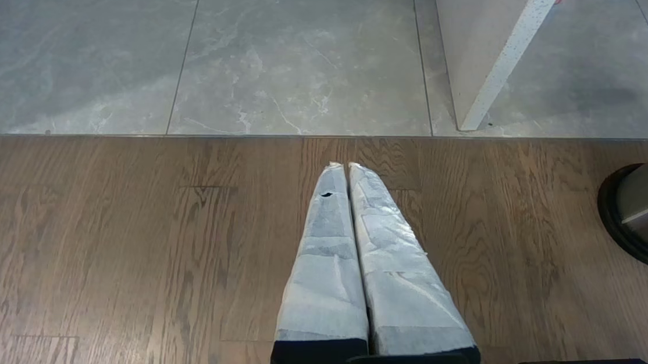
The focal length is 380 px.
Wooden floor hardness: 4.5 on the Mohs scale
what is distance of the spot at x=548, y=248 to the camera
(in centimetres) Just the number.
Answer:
74.7
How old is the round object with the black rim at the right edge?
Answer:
I can't tell from the photo.
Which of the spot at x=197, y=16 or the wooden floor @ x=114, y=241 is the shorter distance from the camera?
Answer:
wooden floor @ x=114, y=241
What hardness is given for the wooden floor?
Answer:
4.5 on the Mohs scale.
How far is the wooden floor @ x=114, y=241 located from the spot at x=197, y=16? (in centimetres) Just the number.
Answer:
65.7
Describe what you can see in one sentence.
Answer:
My two pale, tape-wrapped gripper fingers point forward over a brown wood-grain floor that meets grey tiles, with the end of a white panel or wall at the upper right and part of a round, black-rimmed object at the right edge.
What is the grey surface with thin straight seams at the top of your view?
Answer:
A tiled floor.
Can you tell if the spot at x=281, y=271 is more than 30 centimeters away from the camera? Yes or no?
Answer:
yes
